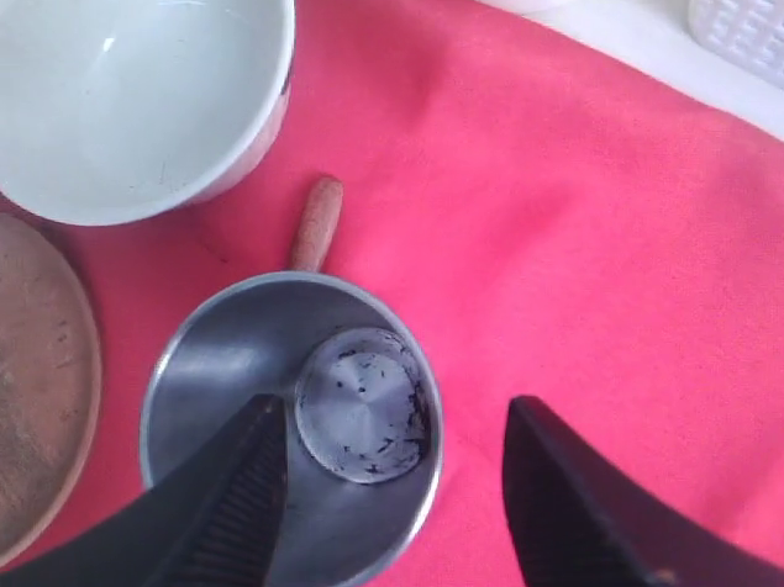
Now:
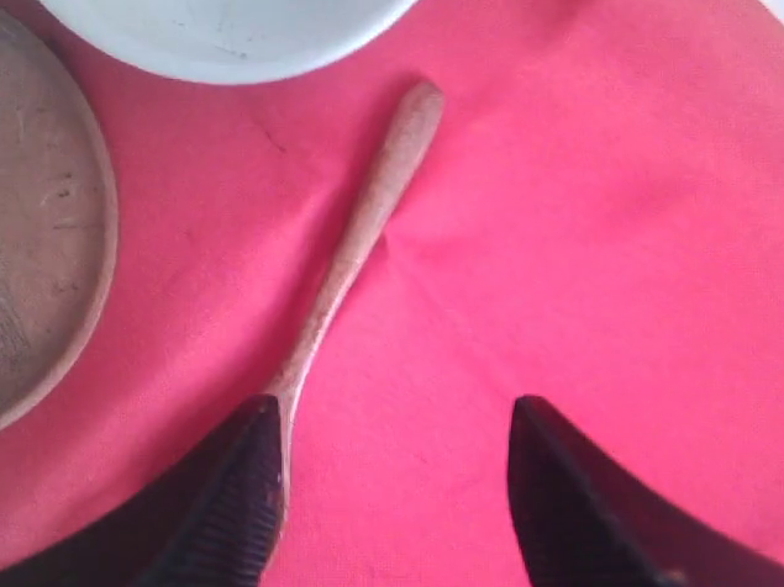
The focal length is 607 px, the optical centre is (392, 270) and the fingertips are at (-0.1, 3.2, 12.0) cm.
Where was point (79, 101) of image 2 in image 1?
[62, 265]
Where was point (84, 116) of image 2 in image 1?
[66, 274]
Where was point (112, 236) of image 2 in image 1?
[96, 362]
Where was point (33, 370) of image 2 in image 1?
[53, 487]
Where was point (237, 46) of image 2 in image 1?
[174, 187]
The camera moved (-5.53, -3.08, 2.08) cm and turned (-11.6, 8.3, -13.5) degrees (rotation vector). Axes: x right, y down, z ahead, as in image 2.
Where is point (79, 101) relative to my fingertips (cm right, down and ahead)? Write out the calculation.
Match in image 1: (62, 265)
Lens distortion: small
Corrected for the turn = (62, 265) rotated by (11.6, -8.3, 13.5) degrees = (-50, 34)
Shift in x = -50 − 79 = -129 px
Pixels from centre = -50 − 392 = -442 px
Depth = (focal length × move right − pixels from centre × move ahead) / shift = (607 × (-5.53) − (-442) × 2.08) / (-129) = (-3356.71 − (-919.36)) / (-129) = -2437.35 / (-129) = 18.9 cm
Right of the camera ≈ -9.6 cm
Down from the camera ≈ -5.2 cm
From the fingertips = (right, down, depth) − fingertips = (-9.6, -5.2, 18.9) − (-0.1, 3.2, 12.0) = (-9.5, -8.4, 6.9) cm
Between the fingers? no
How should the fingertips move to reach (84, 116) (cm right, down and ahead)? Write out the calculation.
Match in image 1: (66, 274)
Lens distortion: small
Corrected for the turn = (66, 274) rotated by (11.6, -8.3, 13.5) degrees = (-46, 46)
Shift in x = -46 − 84 = -130 px
Pixels from centre = -46 − 392 = -438 px
Depth = (focal length × move right − pixels from centre × move ahead) / shift = (607 × (-5.53) − (-438) × 2.08) / (-130) = (-3356.71 − (-911.04)) / (-130) = -2445.67 / (-130) = 18.8 cm
Right of the camera ≈ -9.4 cm
Down from the camera ≈ -4.7 cm
From the fingertips = (right, down, depth) − fingertips = (-9.4, -4.7, 18.8) − (-0.1, 3.2, 12.0) = (-9.3, -7.9, 6.8) cm
Between the fingers? no
